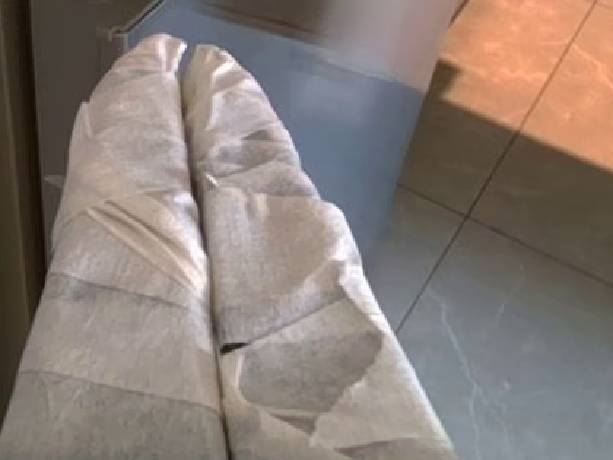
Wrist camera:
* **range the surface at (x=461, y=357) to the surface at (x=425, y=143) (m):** 0.35
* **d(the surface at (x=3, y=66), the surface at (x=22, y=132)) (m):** 0.04
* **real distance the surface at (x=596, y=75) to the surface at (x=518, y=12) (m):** 0.17
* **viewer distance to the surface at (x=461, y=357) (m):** 1.25
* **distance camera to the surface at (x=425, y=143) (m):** 1.46
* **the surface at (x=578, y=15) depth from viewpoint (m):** 1.71
